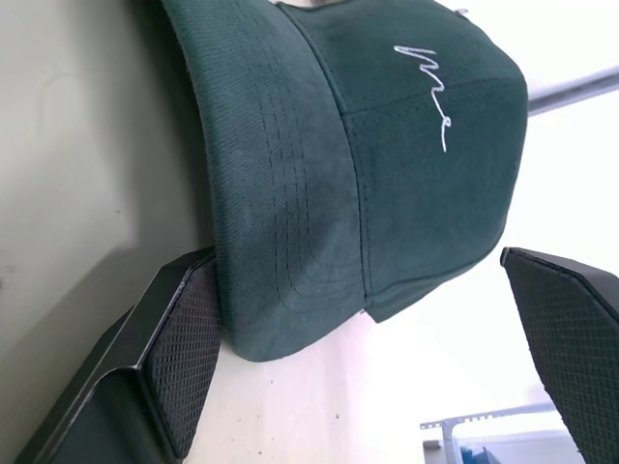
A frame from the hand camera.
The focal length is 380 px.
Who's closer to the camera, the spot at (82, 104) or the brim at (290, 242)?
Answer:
spot at (82, 104)
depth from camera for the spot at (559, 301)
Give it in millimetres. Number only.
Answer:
76
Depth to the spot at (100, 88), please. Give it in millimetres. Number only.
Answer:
92
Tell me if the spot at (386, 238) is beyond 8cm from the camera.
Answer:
yes
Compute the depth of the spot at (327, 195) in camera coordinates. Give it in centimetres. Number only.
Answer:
12.2
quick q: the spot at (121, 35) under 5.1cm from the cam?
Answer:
no
